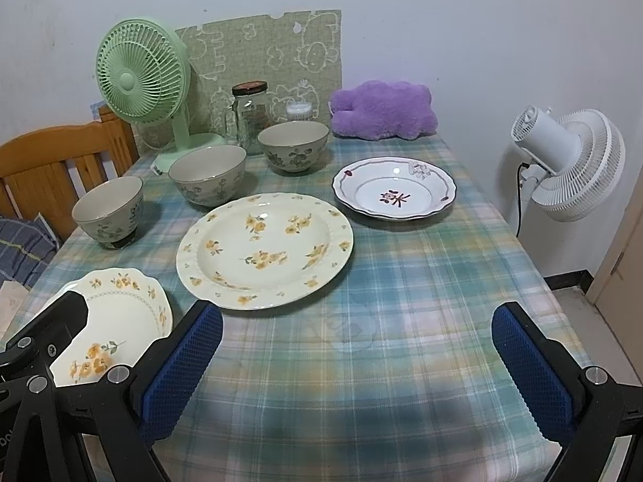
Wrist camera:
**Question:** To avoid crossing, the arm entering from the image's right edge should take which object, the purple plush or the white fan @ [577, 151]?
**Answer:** The white fan

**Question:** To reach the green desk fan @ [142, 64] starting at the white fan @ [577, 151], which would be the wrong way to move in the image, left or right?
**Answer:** Right

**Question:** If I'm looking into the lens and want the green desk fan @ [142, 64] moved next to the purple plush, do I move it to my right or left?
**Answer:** Left

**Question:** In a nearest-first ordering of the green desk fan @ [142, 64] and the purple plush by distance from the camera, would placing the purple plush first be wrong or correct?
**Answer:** Wrong

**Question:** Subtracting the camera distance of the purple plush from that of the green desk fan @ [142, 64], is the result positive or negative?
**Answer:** Negative

